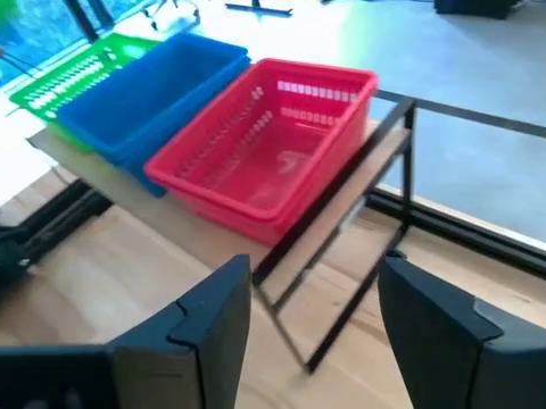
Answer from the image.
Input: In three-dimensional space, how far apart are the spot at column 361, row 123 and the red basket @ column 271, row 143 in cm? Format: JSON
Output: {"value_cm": 9.2}
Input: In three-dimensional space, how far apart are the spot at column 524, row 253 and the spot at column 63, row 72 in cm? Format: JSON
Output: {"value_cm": 58.0}
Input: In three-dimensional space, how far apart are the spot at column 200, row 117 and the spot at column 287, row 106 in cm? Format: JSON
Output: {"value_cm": 8.6}
